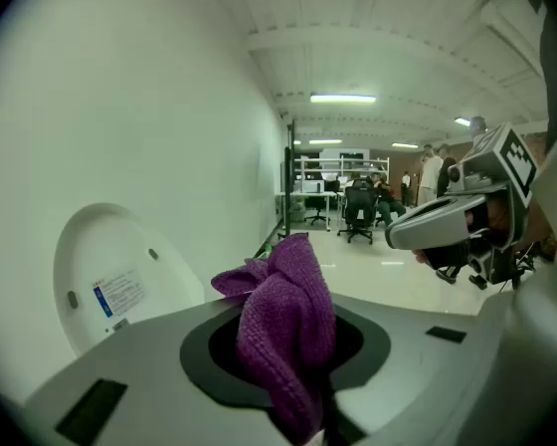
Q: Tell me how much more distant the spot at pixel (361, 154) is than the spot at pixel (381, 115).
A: 1.18 m
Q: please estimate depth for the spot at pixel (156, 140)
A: 0.51 m
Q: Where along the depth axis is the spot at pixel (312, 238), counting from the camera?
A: 2.66 m
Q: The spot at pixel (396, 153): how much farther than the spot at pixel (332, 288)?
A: 2.87 m
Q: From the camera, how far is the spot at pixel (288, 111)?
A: 3.39 m
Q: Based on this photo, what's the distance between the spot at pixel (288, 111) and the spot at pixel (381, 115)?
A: 2.70 m
